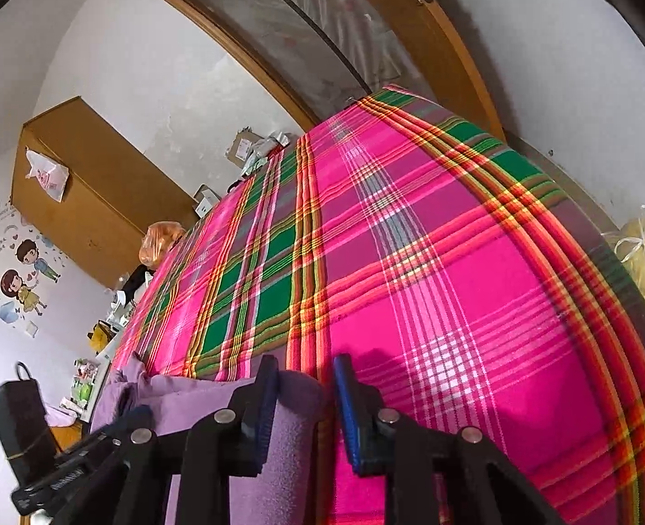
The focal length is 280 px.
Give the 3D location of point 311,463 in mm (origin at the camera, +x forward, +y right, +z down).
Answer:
(105, -4, 92)

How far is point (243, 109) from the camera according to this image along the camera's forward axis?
1457 millimetres

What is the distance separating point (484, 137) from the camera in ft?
0.591

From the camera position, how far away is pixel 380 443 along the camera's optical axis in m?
0.067

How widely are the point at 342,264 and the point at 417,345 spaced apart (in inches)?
3.34

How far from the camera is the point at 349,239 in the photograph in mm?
201

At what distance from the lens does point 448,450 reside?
63 millimetres

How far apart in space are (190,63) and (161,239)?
1094 mm

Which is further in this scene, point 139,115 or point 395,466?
point 139,115

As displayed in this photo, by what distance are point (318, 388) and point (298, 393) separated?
0.010m

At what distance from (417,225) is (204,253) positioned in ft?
1.191

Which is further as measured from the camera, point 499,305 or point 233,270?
point 233,270

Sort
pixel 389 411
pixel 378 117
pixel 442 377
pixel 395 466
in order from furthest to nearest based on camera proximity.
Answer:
pixel 378 117 → pixel 442 377 → pixel 389 411 → pixel 395 466

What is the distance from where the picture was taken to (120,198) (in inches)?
52.10

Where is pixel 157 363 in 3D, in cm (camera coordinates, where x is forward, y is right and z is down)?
(29.2, -21.1, 12.5)

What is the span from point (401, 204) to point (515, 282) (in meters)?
0.104

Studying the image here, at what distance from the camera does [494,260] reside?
0.116 meters

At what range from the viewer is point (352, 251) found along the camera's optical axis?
189 millimetres

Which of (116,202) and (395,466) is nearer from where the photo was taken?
(395,466)

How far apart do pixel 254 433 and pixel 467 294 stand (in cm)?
10.5

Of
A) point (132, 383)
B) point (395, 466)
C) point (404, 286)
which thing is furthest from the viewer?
point (132, 383)

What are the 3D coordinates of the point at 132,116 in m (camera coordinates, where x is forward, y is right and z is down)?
(1.396, -1.277, -1.056)

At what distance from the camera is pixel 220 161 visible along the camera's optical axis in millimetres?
1692
